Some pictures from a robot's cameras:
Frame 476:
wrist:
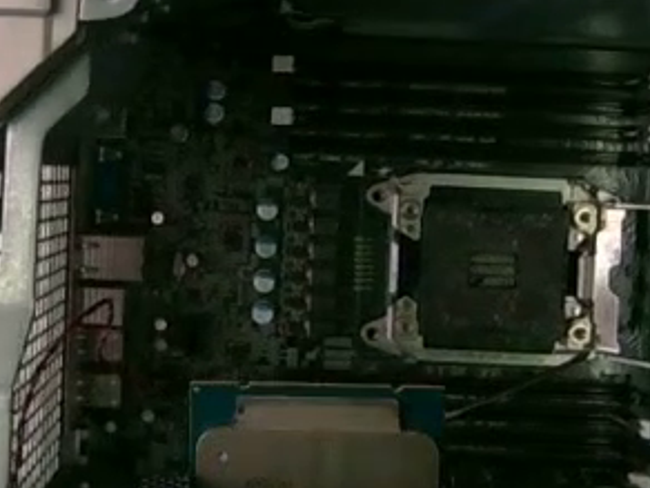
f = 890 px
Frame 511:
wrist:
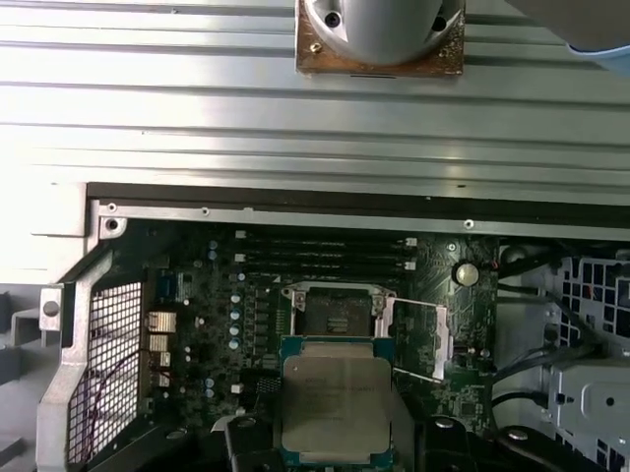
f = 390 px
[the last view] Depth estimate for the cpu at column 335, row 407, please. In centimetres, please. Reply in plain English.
I'd estimate 15.1 centimeters.

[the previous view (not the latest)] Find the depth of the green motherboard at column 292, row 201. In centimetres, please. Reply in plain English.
Roughly 35.6 centimeters.

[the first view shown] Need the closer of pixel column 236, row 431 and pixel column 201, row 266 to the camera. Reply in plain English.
Pixel column 236, row 431 is closest.

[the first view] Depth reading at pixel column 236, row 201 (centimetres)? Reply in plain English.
Roughly 35.5 centimeters from the viewpoint.

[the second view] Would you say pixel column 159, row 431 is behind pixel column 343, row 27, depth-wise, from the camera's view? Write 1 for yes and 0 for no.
0

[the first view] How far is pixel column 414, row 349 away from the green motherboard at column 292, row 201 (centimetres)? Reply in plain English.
I'd say 7.7 centimeters.

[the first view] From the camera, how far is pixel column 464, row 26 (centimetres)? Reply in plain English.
33.7 centimeters from the camera.

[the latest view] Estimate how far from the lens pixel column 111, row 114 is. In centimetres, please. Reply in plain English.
Around 37.9 centimeters.

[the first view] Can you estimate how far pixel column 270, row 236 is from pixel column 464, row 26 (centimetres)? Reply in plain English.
About 11.1 centimeters.

